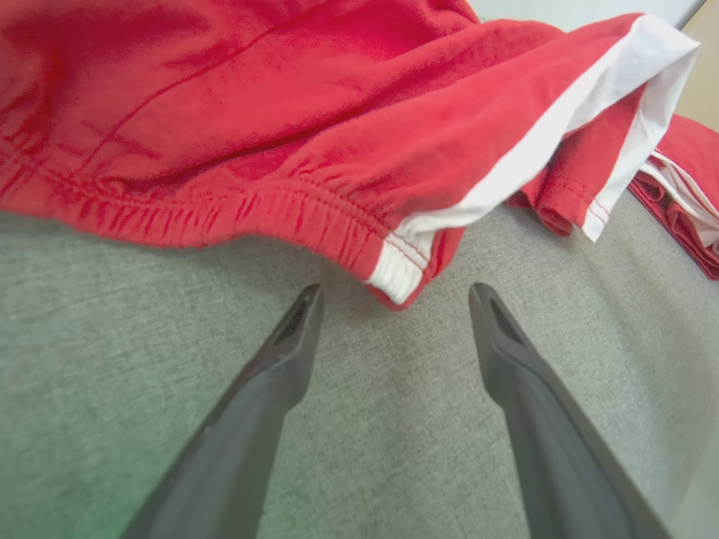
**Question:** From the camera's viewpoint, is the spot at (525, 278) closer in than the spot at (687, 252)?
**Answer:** Yes

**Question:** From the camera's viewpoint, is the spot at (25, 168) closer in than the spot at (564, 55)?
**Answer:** Yes

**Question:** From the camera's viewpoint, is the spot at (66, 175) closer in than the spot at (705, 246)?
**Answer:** Yes

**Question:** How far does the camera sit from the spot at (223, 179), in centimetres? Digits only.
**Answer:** 10.9

